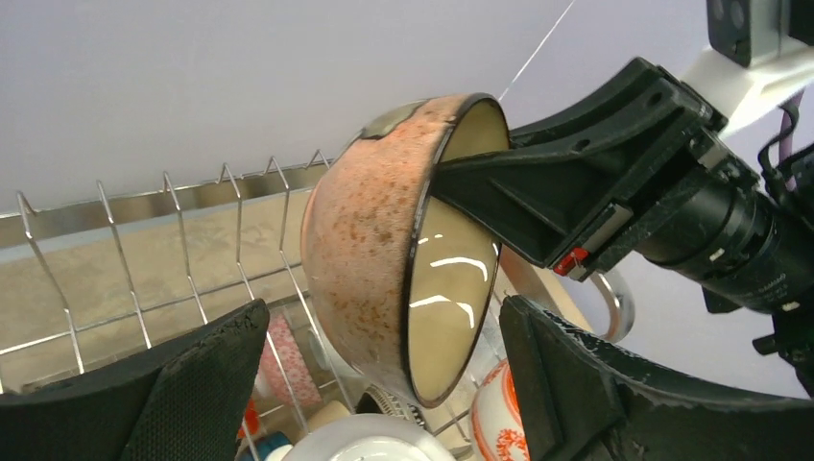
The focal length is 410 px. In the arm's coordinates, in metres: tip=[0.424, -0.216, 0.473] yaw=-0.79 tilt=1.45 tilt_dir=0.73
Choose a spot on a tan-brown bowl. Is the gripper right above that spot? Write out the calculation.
Tan-brown bowl: pixel (385, 250)
Spot straight below the gripper: (269, 443)
Gap right in the image ≈ -0.013 m, after correcting for the viewing angle (in raw pixels, the point is right of the landing spot)
Gap up in the image ≈ 0.001 m
Image right, in the arm's axes = (cos(yaw), sin(yaw)) = (cos(-0.79), sin(-0.79)) = (0.704, -0.710)
Image up, in the arm's axes = (-sin(yaw), cos(yaw)) = (0.710, 0.704)
Move = gap right × image right + gap up × image up = -0.013 × (0.704, -0.710) + 0.001 × (0.710, 0.704) = (-0.008, 0.010) m
New position = tip + move = (0.424, -0.216) + (-0.008, 0.010) = (0.416, -0.206) m
Distance to move = √((-0.008)² + 0.010²) = 0.013 m
Lined up (within 0.02 m)? 0.013 < 0.02, so yes
